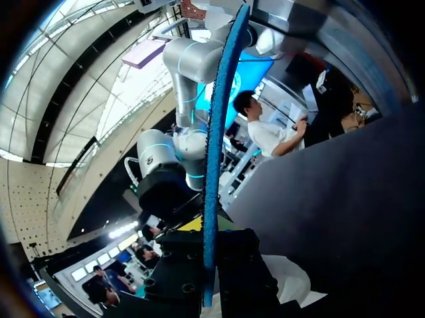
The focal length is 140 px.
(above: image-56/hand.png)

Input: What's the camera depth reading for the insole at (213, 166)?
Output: 6.0 centimetres
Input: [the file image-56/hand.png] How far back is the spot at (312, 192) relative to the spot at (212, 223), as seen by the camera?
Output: 18.8 centimetres
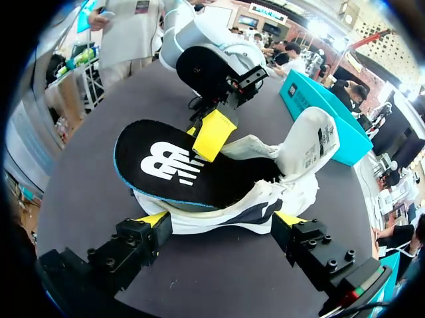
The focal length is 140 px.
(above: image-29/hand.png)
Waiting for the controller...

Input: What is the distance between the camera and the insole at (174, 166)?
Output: 10.0 centimetres
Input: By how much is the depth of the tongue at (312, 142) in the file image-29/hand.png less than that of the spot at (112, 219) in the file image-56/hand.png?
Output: 507.8 centimetres
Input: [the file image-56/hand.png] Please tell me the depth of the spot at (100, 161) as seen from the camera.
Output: 504.7 centimetres
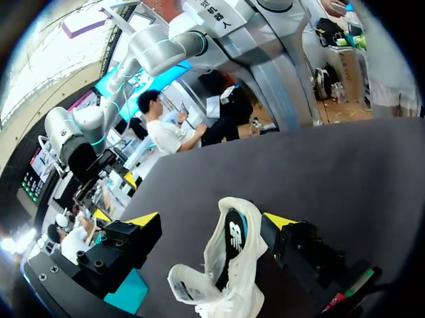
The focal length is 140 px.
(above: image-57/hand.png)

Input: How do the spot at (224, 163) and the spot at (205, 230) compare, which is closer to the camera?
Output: the spot at (205, 230)
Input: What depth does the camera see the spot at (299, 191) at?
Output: 26.5 centimetres
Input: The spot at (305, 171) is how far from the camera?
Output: 28.6 centimetres
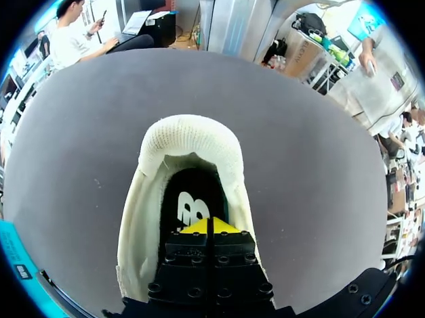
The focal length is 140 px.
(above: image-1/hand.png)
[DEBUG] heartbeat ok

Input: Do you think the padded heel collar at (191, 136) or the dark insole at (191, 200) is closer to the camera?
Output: the padded heel collar
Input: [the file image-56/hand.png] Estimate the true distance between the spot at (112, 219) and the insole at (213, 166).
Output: 762.3 centimetres
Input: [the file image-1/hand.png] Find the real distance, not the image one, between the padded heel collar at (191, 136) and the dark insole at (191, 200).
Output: 6.2 centimetres
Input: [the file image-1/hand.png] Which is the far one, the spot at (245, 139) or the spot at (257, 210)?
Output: the spot at (245, 139)
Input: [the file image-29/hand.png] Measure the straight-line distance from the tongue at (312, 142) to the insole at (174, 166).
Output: 12.7 centimetres
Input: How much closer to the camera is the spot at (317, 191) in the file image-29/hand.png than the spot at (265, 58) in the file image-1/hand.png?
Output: 124.8 centimetres
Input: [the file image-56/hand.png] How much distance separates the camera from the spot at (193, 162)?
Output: 35.2 centimetres
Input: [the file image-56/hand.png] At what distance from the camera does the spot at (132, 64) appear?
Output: 154.6 centimetres
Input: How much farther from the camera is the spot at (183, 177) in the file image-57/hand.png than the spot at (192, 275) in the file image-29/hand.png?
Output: 47.8 centimetres
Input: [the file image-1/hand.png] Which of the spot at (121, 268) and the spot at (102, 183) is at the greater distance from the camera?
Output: the spot at (102, 183)
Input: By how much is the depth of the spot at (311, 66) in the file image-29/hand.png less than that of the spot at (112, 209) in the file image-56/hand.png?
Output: 256.9 centimetres
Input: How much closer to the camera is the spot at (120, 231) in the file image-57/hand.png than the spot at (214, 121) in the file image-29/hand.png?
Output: 5.6 centimetres
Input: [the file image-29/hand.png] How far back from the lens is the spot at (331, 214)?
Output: 24.2 centimetres
